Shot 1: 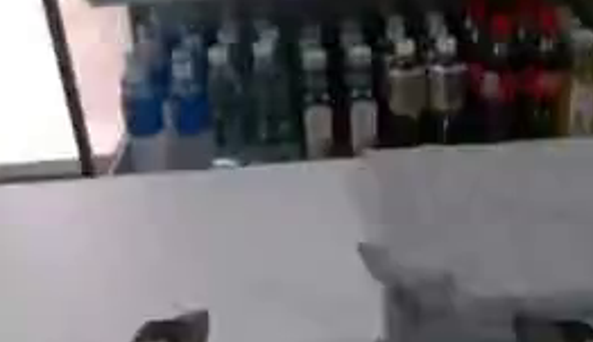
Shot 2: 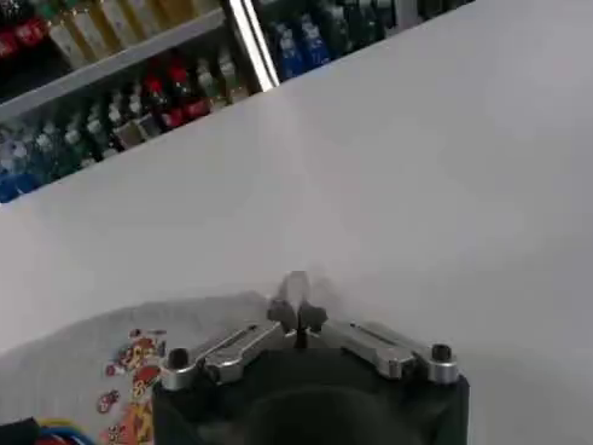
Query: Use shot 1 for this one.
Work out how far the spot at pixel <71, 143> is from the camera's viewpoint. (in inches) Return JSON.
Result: {"estimate_in": 80.0}
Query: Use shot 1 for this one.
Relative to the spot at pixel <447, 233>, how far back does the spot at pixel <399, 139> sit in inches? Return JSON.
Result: {"estimate_in": 35.2}
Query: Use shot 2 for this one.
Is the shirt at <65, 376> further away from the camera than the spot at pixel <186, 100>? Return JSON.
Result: {"estimate": false}
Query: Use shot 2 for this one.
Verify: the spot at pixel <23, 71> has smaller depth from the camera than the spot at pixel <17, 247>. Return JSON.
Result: {"estimate": false}
